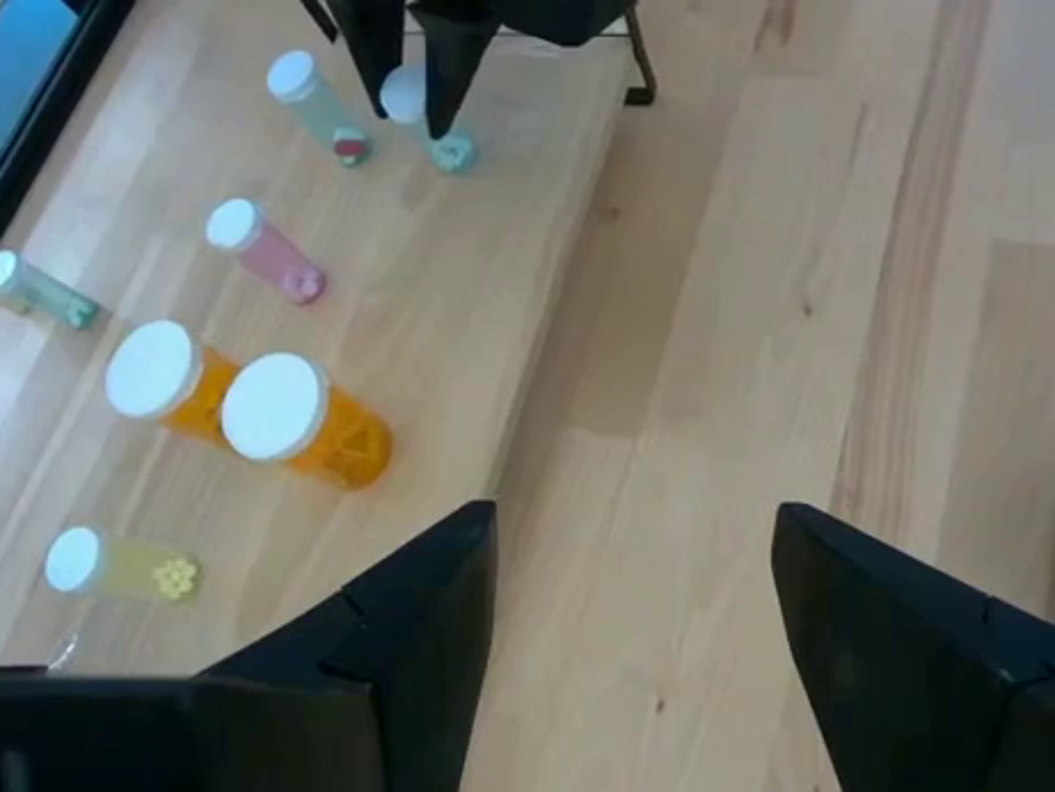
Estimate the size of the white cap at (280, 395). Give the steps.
True size ≈ 4.4 cm
Endpoints: (249, 458), (299, 358)
Size in pixels = sqrt((299 - 249)^2 + (458 - 358)^2) = 112 px
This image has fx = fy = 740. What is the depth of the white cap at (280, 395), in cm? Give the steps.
Depth = focal length * true size / size in pixels = 740 * 4.4 / 112 = 29.1 cm
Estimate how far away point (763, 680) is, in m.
0.317
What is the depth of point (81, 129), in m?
0.575
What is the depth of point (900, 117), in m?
0.390
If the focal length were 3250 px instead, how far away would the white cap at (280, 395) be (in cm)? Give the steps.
Depth = focal length * true size / size in pixels = 3250 * 4.4 / 112 = 127.7 cm
